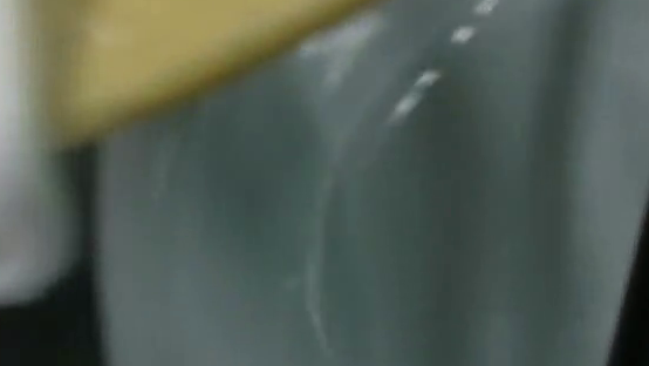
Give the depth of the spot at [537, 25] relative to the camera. 5.6 inches
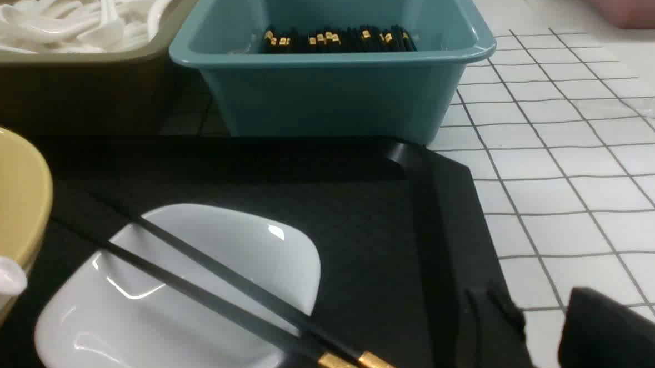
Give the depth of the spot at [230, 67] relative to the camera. 14.1 inches
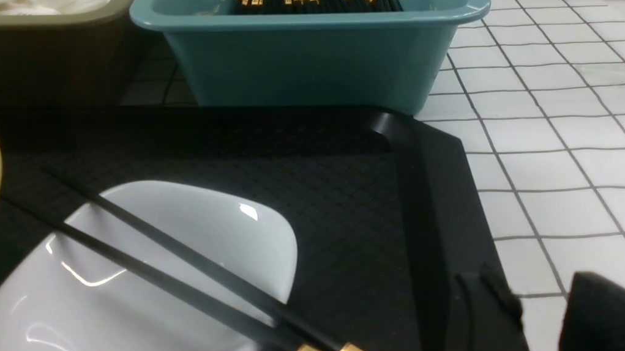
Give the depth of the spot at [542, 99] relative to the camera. 17.8 inches
